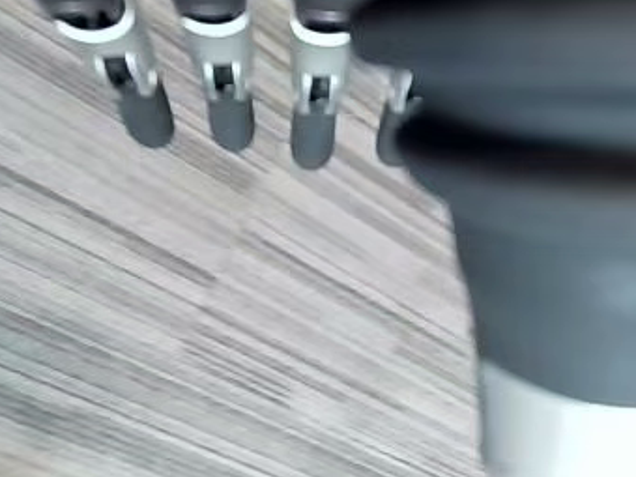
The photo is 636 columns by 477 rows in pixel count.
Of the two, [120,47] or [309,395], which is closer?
[120,47]

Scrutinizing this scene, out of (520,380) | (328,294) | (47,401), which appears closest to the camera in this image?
(520,380)

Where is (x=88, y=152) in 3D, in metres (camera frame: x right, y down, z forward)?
(-0.241, -0.089, 0.588)

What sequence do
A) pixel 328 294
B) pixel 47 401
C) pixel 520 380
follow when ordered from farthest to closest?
1. pixel 328 294
2. pixel 47 401
3. pixel 520 380

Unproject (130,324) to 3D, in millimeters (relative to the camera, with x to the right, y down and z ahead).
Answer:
(-201, 92, 588)

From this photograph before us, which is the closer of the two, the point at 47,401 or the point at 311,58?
the point at 311,58

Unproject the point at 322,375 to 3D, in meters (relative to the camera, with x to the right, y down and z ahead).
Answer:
(0.004, 0.170, 0.687)

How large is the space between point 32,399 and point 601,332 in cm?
55.7

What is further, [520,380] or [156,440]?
[156,440]

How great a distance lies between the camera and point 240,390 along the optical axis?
63.7 centimetres

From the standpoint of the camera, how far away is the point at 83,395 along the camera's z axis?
55.9 centimetres

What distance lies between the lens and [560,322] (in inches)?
4.75

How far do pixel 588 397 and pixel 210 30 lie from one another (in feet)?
0.43

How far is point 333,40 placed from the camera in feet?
0.54

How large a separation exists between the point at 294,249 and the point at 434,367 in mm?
262

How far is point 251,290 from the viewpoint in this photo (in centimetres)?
65.7

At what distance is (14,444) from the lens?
526mm

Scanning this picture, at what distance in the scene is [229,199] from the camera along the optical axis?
0.66 m

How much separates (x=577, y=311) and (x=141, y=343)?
1.778ft

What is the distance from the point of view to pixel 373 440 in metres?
0.71

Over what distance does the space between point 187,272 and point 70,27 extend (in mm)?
497

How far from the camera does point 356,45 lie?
0.08 metres

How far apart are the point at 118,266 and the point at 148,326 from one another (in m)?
0.07
